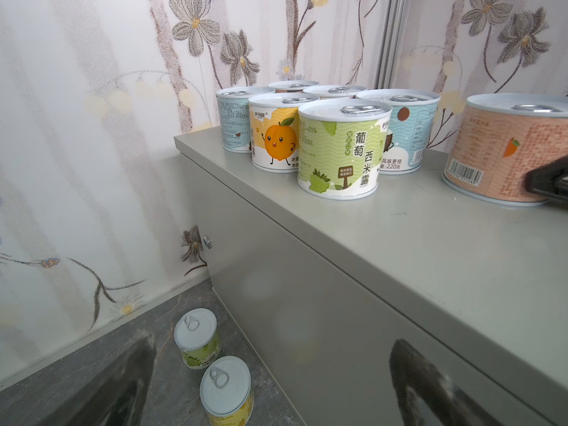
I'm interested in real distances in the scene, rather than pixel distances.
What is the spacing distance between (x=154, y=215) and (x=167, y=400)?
0.322 m

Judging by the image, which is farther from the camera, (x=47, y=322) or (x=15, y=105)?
(x=47, y=322)

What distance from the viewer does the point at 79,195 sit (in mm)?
402

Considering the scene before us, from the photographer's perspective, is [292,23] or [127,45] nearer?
[127,45]

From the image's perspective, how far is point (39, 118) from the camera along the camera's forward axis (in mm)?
336

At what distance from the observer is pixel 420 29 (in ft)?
2.269

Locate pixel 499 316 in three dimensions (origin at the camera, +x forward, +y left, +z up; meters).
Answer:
(0.114, -0.098, -0.044)

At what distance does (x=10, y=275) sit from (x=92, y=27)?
15.94 inches

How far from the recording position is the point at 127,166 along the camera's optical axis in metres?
0.436

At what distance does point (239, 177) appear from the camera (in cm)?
24.2

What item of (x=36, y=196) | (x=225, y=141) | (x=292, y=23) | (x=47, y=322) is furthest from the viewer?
(x=292, y=23)

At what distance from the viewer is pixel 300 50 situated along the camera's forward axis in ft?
1.940

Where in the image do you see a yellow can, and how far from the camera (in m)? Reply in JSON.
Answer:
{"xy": [226, 391], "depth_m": 0.346}

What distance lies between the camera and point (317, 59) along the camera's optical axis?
2.075 feet

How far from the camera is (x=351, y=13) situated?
25.26 inches

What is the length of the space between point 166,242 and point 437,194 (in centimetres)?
53.4

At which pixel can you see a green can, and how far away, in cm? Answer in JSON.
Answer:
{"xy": [198, 337], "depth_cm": 41.0}

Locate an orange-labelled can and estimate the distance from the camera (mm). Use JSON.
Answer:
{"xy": [519, 147], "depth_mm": 170}

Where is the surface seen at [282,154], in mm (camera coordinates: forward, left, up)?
(240, 2, 56)

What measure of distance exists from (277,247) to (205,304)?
390mm
